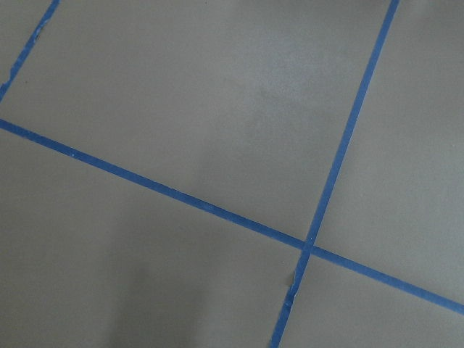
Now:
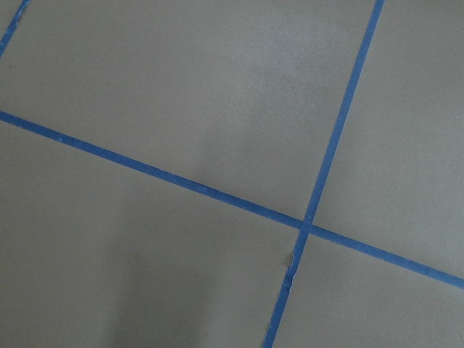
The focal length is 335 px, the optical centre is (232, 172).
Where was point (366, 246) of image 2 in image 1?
[365, 268]
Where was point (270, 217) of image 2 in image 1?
[273, 237]
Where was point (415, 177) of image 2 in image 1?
[413, 203]
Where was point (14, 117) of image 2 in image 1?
[29, 132]
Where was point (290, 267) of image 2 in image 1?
[291, 286]
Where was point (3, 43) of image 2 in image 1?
[21, 60]
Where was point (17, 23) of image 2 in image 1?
[35, 41]
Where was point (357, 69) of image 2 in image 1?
[360, 96]
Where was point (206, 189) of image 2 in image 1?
[213, 208]
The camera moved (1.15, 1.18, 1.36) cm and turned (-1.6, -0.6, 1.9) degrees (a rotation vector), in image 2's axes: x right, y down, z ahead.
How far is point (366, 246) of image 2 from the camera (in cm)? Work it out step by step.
In image 1: (365, 268)
Lens distortion: small
Corrected for the turn = (365, 268) rotated by (1.6, 0.6, -1.9) degrees = (371, 254)
Parallax in y = 254 − 246 = 8 px, too small to triangulate
Depth by eye ≈ 36.5 cm
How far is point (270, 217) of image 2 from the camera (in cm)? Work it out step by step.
In image 1: (273, 237)
Lens distortion: small
Corrected for the turn = (273, 237) rotated by (1.6, 0.6, -1.9) degrees = (278, 226)
Parallax in y = 226 − 217 = 9 px, too small to triangulate
Depth by eye ≈ 36.7 cm
